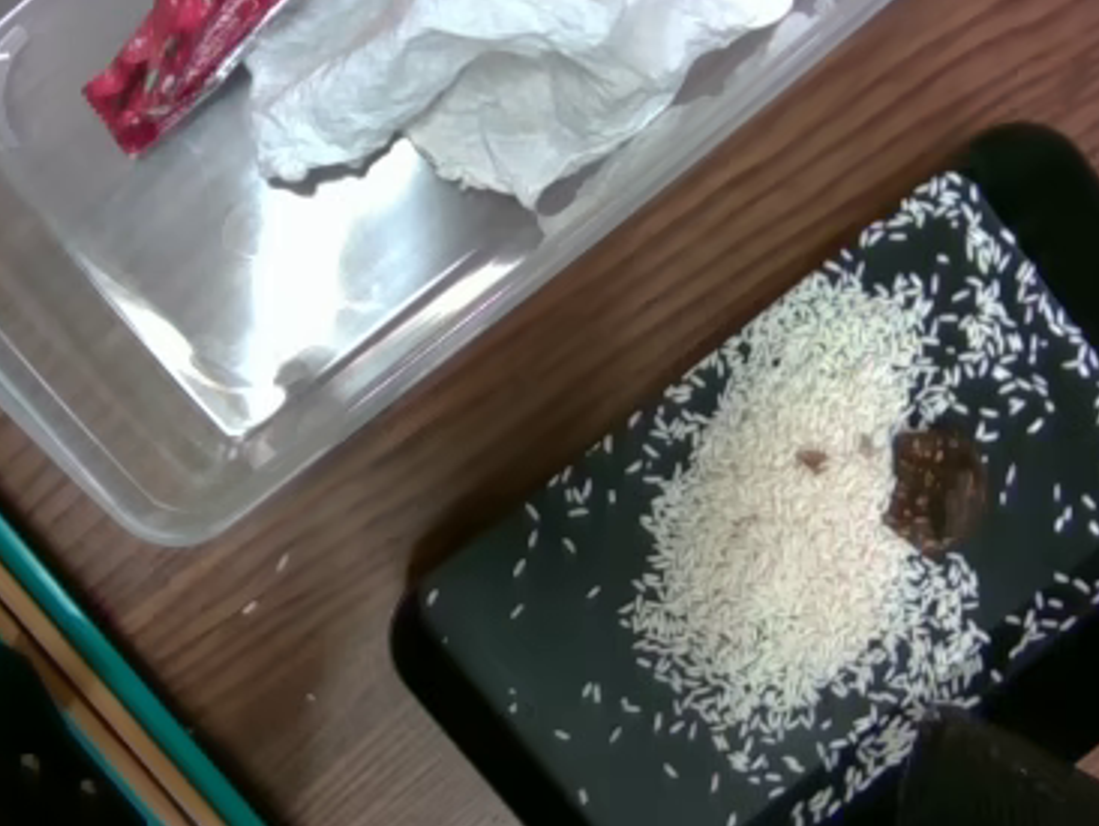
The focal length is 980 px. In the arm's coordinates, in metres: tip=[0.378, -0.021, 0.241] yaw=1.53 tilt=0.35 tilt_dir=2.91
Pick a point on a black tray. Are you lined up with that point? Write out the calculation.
Black tray: at (1079, 686)
Where the gripper would land: (386, 439)
Error right in the image ≈ 0.248 m
Error up in the image ≈ -0.087 m
Image right, in the arm's axes = (cos(yaw), sin(yaw)) = (cos(1.53), sin(1.53)) = (0.041, 0.999)
Image up, in the arm's axes = (-sin(yaw), cos(yaw)) = (-0.999, 0.041)
Move = error right · image right + error up · image up = 0.248 · (0.041, 0.999) + (-0.087) · (-0.999, 0.041) = (0.097, 0.244) m
Target = tip + move = (0.378, -0.021) + (0.097, 0.244) = (0.475, 0.223) m
Length of the move = √(0.097² + 0.244²) = 0.263 m
Lined up (within 0.02 m)? 0.263 ≥ 0.02, so no
